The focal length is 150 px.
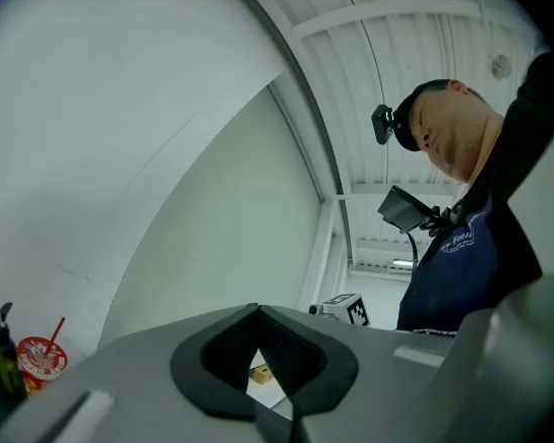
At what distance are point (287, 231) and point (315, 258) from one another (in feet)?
2.29

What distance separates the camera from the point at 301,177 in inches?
58.21

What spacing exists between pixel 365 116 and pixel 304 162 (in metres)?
0.77

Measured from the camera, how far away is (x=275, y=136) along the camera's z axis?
1080mm

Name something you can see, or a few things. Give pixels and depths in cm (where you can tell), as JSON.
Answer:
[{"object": "person", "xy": [460, 253]}, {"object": "walls", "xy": [136, 125], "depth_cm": 25.8}]

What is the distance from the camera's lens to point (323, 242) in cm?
178.9

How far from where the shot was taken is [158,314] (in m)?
0.39

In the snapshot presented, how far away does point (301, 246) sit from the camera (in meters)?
1.49

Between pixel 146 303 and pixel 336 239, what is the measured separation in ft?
9.50

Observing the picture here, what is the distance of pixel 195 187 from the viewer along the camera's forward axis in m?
0.55

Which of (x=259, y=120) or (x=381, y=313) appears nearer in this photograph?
(x=259, y=120)

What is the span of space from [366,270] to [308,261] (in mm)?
3404

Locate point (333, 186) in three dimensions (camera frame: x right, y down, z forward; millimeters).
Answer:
(720, -444, 1912)

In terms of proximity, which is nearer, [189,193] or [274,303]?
[189,193]

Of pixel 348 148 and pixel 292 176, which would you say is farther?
pixel 348 148

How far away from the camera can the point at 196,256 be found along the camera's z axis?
1.803 feet

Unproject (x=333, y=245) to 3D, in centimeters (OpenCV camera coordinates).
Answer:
(104.8, 42.7, 276.6)

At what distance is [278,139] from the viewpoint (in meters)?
1.10
